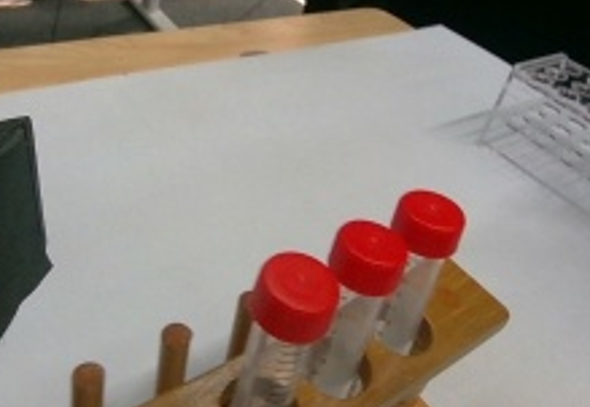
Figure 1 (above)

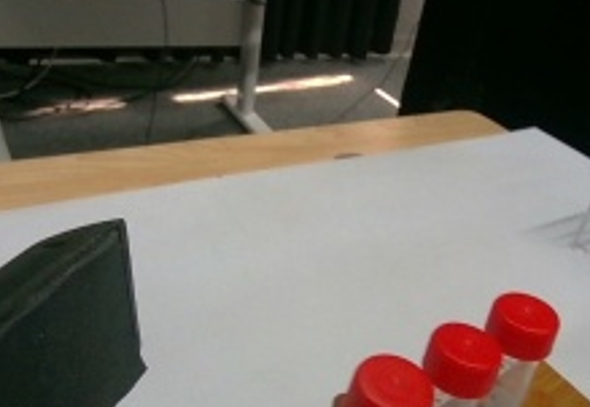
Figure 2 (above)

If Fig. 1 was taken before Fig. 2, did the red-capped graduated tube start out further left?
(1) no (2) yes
2
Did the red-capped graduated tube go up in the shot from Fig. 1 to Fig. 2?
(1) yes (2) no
2
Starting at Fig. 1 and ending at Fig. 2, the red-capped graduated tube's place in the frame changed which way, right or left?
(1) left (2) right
2
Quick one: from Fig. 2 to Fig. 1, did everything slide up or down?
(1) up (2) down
1
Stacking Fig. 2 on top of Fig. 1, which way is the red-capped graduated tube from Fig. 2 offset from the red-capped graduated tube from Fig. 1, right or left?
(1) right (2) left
1
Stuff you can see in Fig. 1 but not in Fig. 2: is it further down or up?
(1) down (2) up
1
